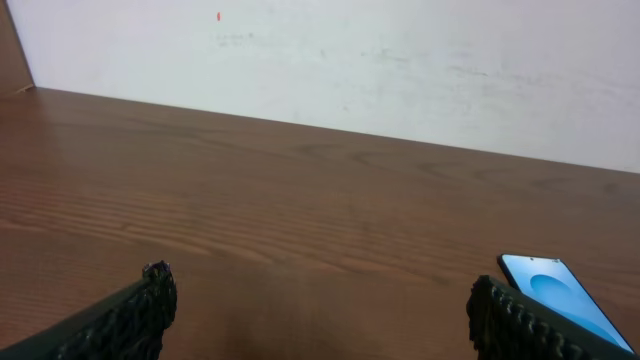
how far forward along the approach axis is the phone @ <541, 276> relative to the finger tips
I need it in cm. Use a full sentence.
The gripper's remaining advance to be level with the phone @ <541, 276> is 18.9 centimeters.

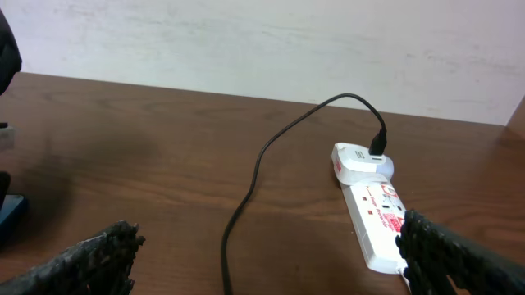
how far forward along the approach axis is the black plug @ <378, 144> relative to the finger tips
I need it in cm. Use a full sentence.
The gripper's remaining advance to be level with the black plug @ <378, 144> is 26.9 centimeters.

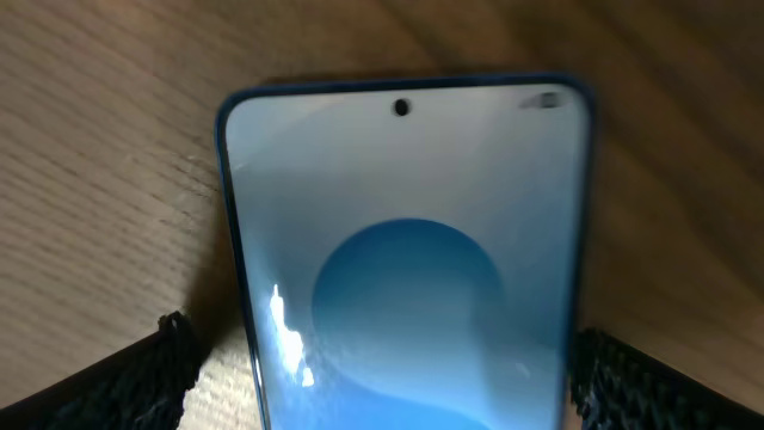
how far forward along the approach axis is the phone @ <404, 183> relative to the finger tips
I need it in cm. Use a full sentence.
The gripper's remaining advance to be level with the phone @ <404, 183> is 0.9 centimeters.

